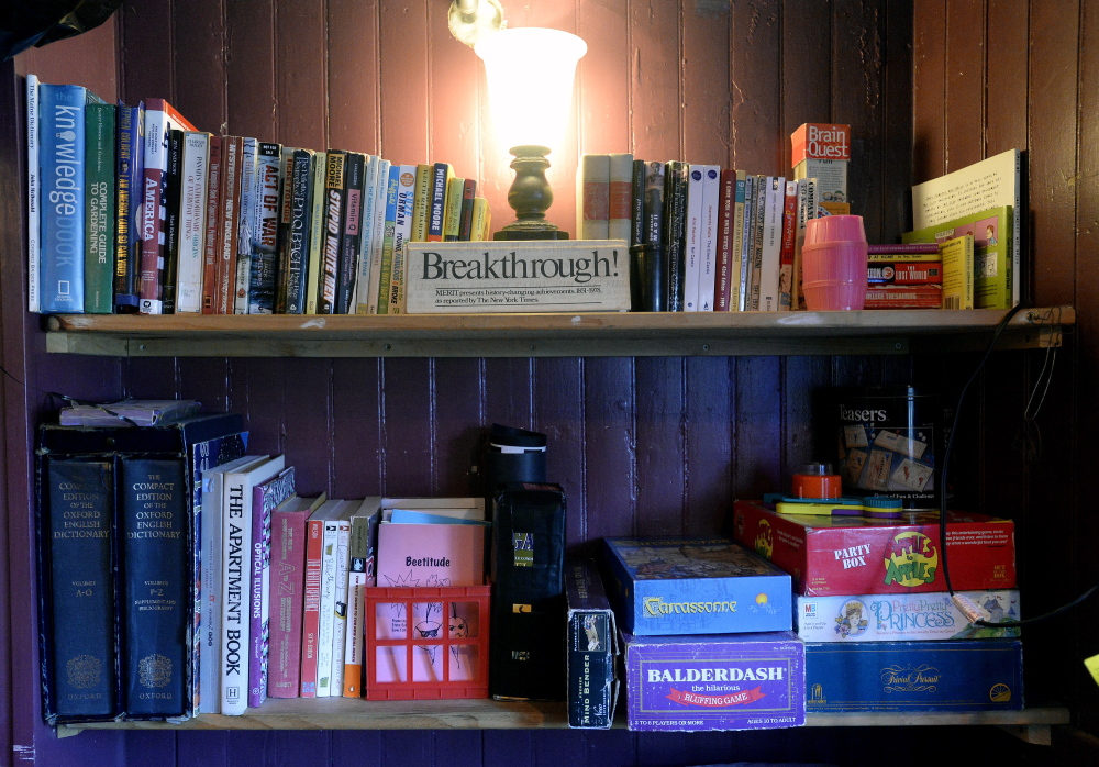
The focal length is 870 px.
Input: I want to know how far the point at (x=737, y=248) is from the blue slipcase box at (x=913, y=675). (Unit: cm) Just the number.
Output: 59.5
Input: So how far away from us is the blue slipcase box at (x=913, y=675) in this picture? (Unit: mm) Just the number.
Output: 1086
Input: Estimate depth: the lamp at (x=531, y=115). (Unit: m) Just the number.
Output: 1.191
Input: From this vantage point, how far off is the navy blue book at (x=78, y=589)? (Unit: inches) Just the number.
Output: 42.0
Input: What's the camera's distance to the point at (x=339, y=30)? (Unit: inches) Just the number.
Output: 52.1
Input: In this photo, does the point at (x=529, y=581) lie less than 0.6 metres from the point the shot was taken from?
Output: nope
